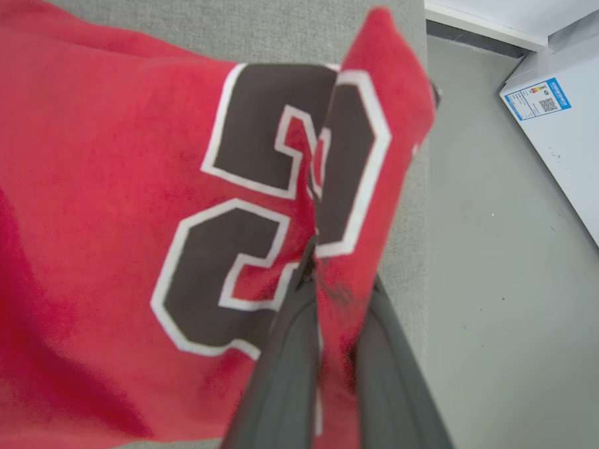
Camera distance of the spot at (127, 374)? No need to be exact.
It's about 14 centimeters away.
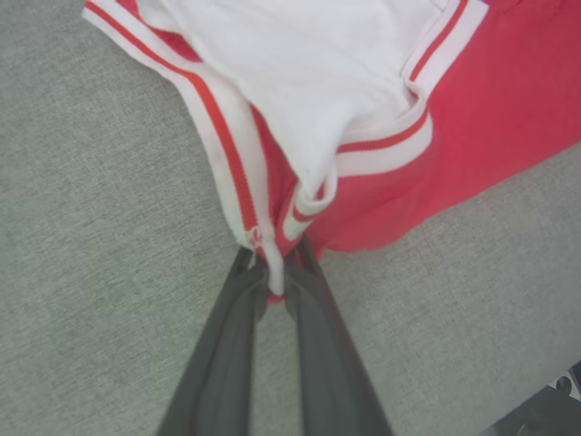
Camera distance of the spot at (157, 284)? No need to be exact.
It's about 14 centimeters away.
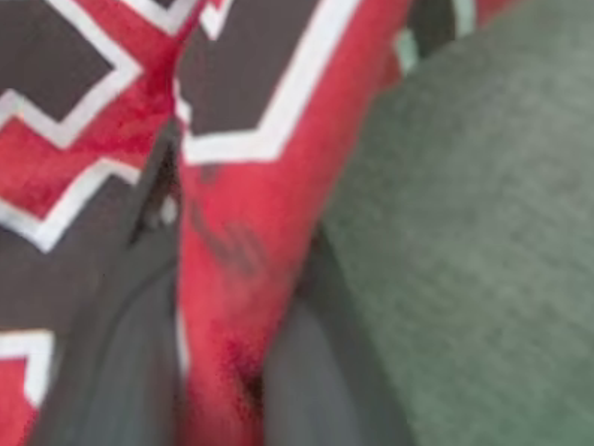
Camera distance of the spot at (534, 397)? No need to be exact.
It's about 12 centimeters away.
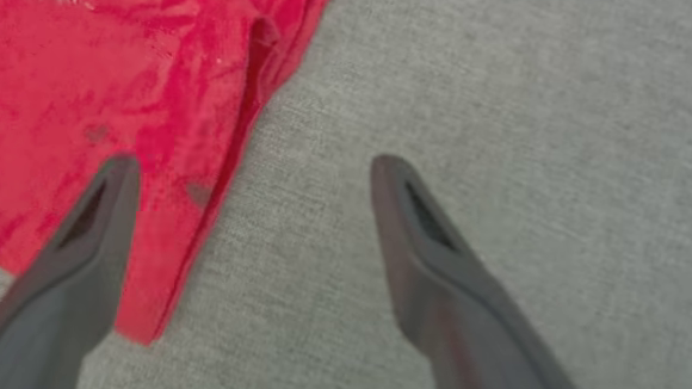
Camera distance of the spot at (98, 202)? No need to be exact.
It's about 9 centimeters away.
